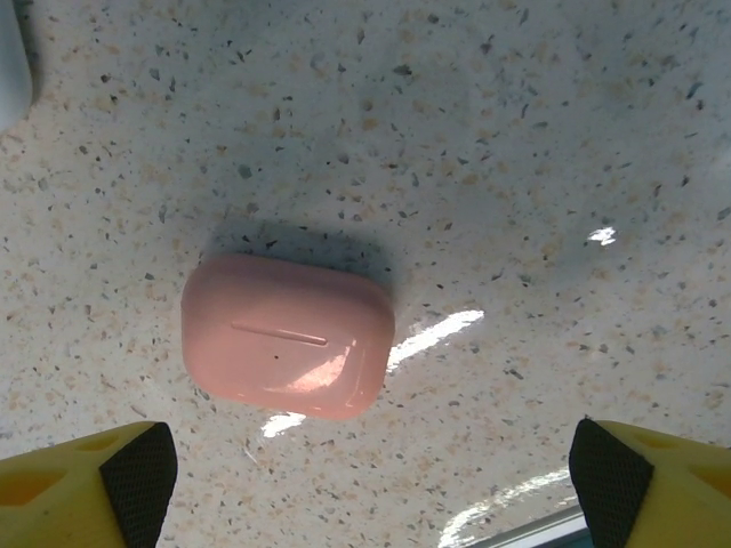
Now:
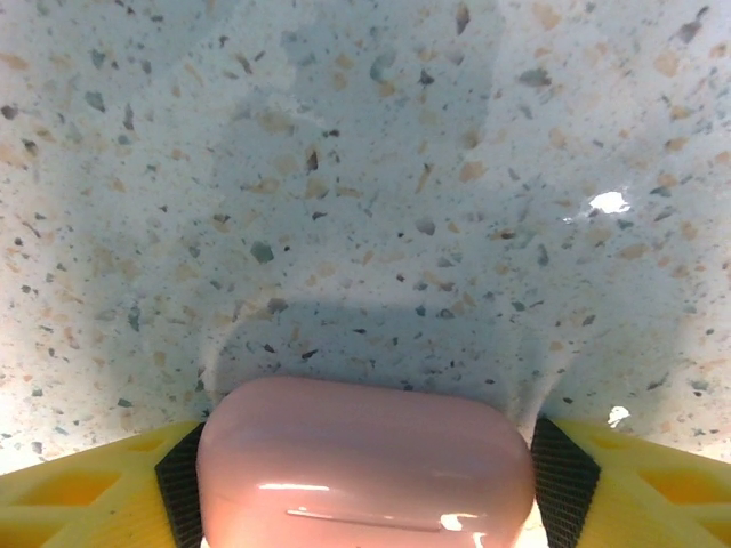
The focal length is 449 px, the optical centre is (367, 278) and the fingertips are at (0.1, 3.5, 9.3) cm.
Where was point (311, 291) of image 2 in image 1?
[273, 199]
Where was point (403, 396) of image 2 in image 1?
[327, 271]
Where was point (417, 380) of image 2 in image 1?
[340, 266]
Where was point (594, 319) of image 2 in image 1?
[451, 225]
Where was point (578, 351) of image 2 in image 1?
[443, 248]
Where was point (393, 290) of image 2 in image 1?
[324, 200]
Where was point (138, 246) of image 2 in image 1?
[170, 164]
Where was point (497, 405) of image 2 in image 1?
[393, 288]
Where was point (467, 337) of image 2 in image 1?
[371, 235]
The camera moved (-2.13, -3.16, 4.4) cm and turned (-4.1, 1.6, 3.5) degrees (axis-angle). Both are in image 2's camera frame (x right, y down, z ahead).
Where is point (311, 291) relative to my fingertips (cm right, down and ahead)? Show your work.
Match in image 1: (273, 199)
Lens distortion: small
Without the rotation = (273, 199) rotated by (4.1, -1.6, -3.5) degrees = (253, 171)
Disparity in y = 171 - 291 = -120 px
Pixels from centre = 171 - 278 = -107 px
Depth = (focal length * move down - pixels from centre * move ahead) / disparity = (449 * (-3.16) - (-107) * 4.4) / (-120) = (-1418.84 - (-470.8)) / (-120) = -948.04 / (-120) = 7.9 cm
Right of the camera = (x - centre x) * depth / focal length = (311 - 367) * 7.9 / 449 = -1.0 cm
Down from the camera = (y - centre y) * depth / focal length = (291 - 278) * 7.9 / 449 = 0.2 cm
From the fingertips = (right, down, depth) - fingertips = (-1.0, 0.2, 7.9) - (0.1, 3.5, 9.3) = (-1.1, -3.3, -1.4) cm
Would closing now pinch that exact spot? no
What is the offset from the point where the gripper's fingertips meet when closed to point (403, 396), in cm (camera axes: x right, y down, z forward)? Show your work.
Match in image 1: (327, 271)
Lens distortion: small
Without the rotation = (327, 271) rotated by (4.1, -1.6, -3.5) degrees = (313, 242)
Disparity in y = 242 - 396 = -154 px
Pixels from centre = 242 - 278 = -36 px
Depth = (focal length * move down - pixels from centre * move ahead) / disparity = (449 * (-3.16) - (-36) * 4.4) / (-154) = (-1418.84 - (-158.4)) / (-154) = -1260.44 / (-154) = 8.2 cm
Right of the camera = (x - centre x) * depth / focal length = (403 - 367) * 8.2 / 449 = 0.7 cm
Down from the camera = (y - centre y) * depth / focal length = (396 - 278) * 8.2 / 449 = 2.2 cm
From the fingertips = (right, down, depth) - fingertips = (0.7, 2.2, 8.2) - (0.1, 3.5, 9.3) = (0.6, -1.3, -1.1) cm
Would closing now pinch that exact spot? maybe
